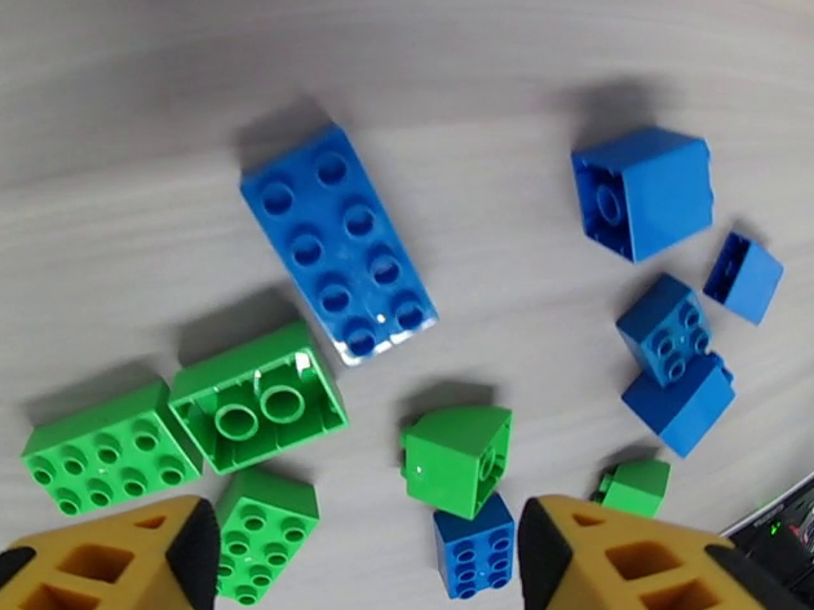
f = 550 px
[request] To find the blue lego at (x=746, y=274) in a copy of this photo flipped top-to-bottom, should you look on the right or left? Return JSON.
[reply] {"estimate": "right"}
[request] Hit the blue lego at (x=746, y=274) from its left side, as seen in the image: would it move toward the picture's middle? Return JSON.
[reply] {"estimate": "no"}
